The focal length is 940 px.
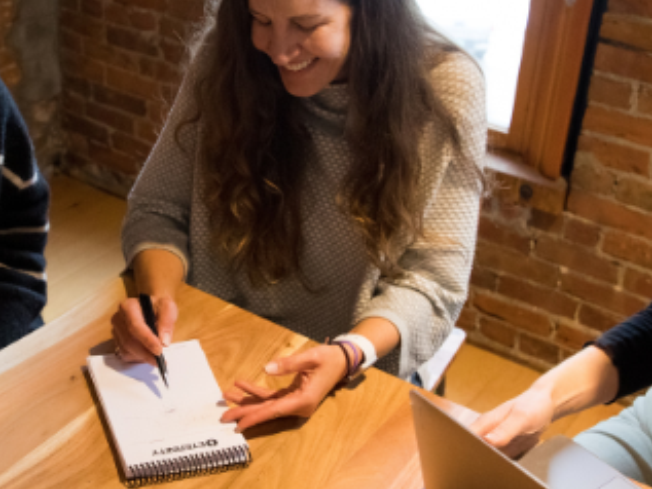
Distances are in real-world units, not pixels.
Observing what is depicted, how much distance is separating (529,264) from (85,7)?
5.65 feet

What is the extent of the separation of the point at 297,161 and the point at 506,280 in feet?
3.80

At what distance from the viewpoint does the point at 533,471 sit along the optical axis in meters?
1.17

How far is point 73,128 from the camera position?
3.42m

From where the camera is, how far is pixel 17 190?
5.67 ft

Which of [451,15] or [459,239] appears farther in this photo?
[451,15]

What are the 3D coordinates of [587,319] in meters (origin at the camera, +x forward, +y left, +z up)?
(2.52, -0.70, -0.20)

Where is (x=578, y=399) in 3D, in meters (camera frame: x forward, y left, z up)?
(1.42, -0.38, -0.23)

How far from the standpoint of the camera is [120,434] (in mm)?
1215

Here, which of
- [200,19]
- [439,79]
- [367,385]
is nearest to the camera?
[367,385]

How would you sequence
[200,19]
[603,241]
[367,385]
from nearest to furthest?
[367,385]
[603,241]
[200,19]

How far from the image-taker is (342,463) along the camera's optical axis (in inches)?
47.7

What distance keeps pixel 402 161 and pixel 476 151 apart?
0.15 metres

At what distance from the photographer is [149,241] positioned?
1634 millimetres

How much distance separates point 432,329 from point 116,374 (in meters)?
0.55

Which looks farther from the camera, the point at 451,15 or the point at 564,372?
the point at 451,15

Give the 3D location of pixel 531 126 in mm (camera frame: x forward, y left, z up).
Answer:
(2465, -542, 312)

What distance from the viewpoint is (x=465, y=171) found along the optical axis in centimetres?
162

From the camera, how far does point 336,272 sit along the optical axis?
1.67 meters

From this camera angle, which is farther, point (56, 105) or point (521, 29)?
point (56, 105)

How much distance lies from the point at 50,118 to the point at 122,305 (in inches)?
84.7

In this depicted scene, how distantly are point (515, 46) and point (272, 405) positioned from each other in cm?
156

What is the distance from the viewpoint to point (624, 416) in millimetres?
1639
